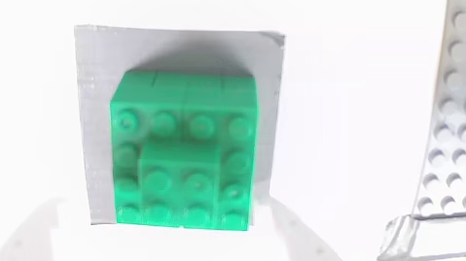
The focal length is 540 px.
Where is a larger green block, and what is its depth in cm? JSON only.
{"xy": [184, 128], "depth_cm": 11.3}
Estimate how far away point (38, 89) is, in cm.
13.2
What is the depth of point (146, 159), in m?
0.11
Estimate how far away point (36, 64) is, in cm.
12.9
